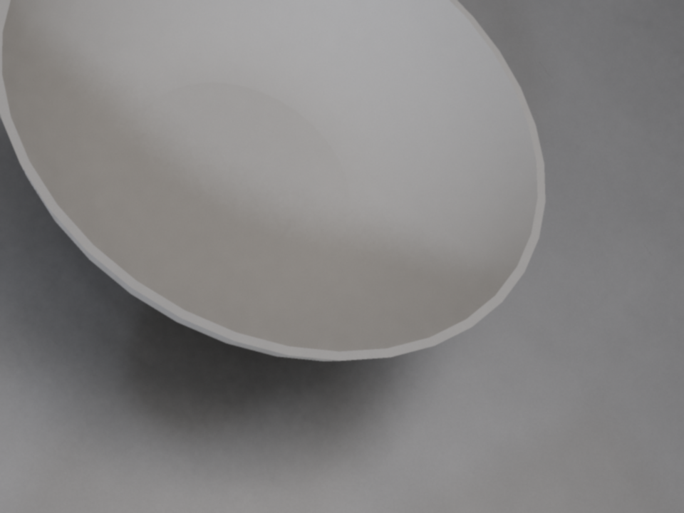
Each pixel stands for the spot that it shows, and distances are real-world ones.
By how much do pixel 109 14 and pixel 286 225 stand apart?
94 millimetres

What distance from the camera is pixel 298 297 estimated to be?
501mm

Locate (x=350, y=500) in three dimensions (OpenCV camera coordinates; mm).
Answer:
(3, 76, 473)

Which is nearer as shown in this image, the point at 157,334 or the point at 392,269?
the point at 157,334

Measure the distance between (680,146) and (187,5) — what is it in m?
0.22

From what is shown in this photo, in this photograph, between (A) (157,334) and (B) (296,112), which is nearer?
(A) (157,334)

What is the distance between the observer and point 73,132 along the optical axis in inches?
19.42

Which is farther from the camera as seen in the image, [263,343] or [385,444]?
[385,444]

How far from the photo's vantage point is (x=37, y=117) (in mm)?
475

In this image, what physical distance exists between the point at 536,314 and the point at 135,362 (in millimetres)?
154

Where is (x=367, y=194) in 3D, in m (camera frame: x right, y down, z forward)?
(0.009, -0.022, 0.537)

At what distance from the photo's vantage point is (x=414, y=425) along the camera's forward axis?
1.633 feet

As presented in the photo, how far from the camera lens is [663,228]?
595 millimetres

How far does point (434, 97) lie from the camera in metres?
0.55

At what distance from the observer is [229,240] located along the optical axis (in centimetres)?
50.3

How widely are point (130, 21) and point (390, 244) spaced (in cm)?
11.9

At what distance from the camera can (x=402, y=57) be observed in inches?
21.75
